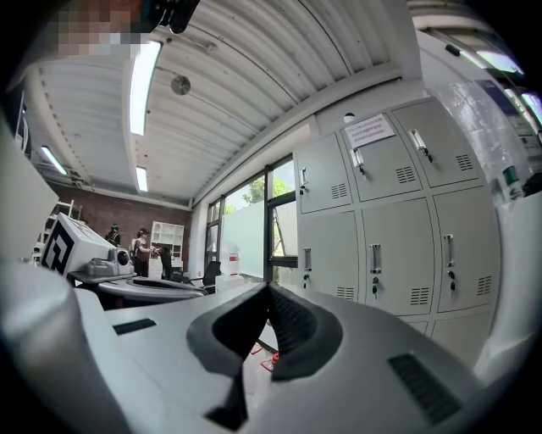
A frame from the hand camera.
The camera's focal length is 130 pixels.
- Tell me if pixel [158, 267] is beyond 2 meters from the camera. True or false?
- true
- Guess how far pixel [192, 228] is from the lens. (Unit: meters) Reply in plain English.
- 3.63 meters or so.
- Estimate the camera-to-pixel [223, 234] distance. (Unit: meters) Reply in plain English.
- Looks like 2.82 meters.
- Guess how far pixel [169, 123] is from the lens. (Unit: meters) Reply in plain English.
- Around 1.30 meters.
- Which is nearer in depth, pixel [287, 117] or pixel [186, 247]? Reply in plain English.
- Pixel [287, 117] is closest.
